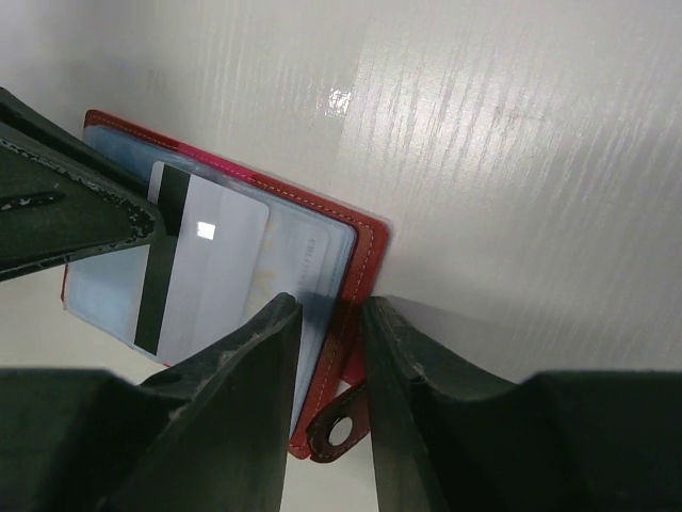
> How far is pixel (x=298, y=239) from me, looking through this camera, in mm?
153 mm.
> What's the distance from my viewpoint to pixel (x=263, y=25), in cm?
15.2 cm.
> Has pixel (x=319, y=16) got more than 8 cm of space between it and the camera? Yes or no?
Yes.
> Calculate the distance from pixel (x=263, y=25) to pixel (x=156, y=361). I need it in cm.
15.5 cm.
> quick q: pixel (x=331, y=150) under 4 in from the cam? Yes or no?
No.
